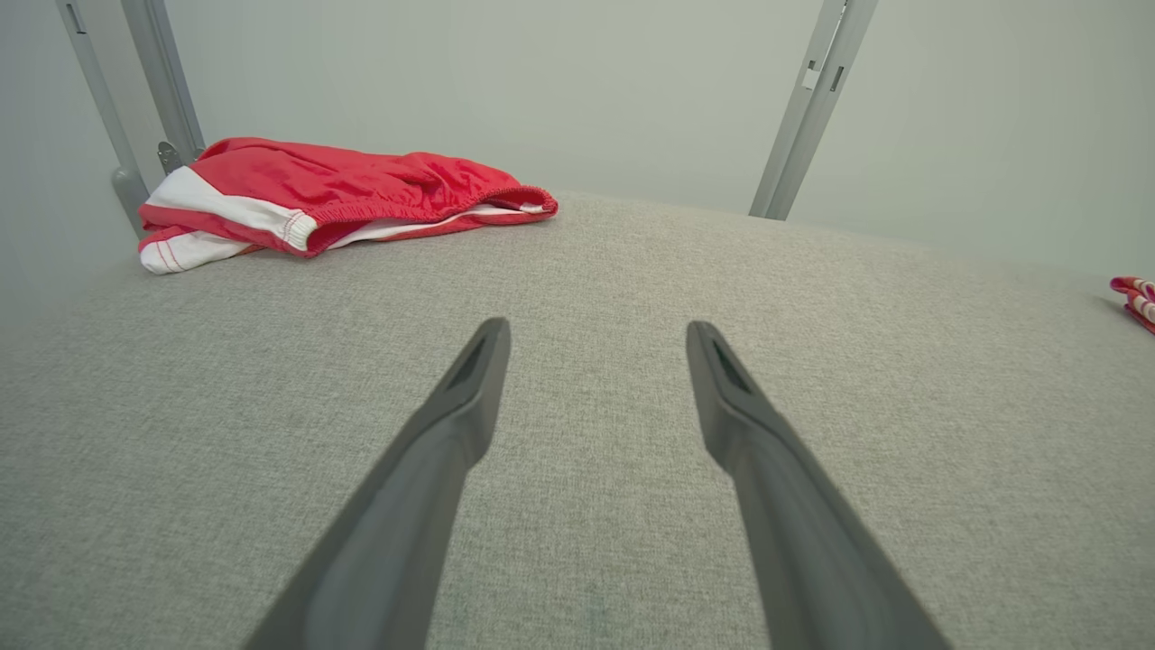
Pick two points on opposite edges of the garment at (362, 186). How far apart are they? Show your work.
Actual size ≈ 26.7 cm
Edge pixels: (139, 212), (501, 171)
Size in pixels = √((501 − 139)² + (212 − 171)²) = 364 px
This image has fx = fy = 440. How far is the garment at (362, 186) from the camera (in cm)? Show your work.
Depth = focal length × actual size / size in pixels = 440 × 26.7 / 364 = 32.3 cm
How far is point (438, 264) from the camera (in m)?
0.301
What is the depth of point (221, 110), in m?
0.715
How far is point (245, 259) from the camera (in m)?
0.289
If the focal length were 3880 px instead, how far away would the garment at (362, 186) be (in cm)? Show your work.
Depth = focal length × actual size / size in pixels = 3880 × 26.7 / 364 = 284.6 cm
